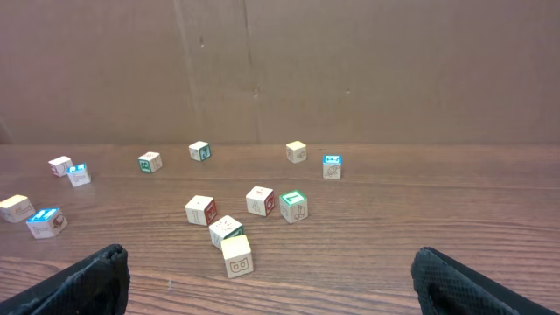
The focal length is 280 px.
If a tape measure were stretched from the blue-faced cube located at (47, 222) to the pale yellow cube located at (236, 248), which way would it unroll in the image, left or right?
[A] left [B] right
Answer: B
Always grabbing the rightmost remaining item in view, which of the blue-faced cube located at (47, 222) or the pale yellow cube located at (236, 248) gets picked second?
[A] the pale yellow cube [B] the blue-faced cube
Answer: B
